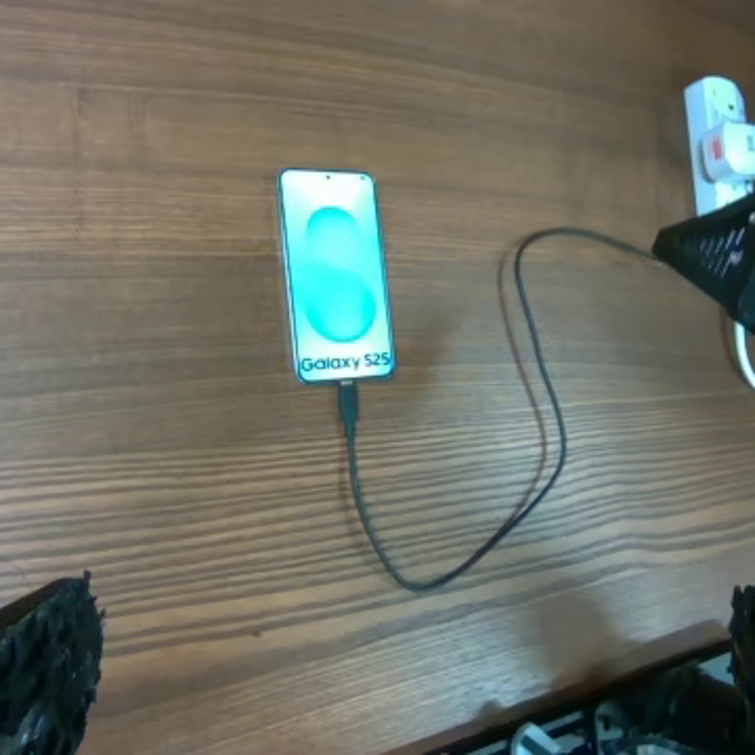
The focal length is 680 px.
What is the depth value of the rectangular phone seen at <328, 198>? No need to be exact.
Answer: 47 cm
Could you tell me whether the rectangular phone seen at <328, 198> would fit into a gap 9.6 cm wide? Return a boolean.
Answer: true
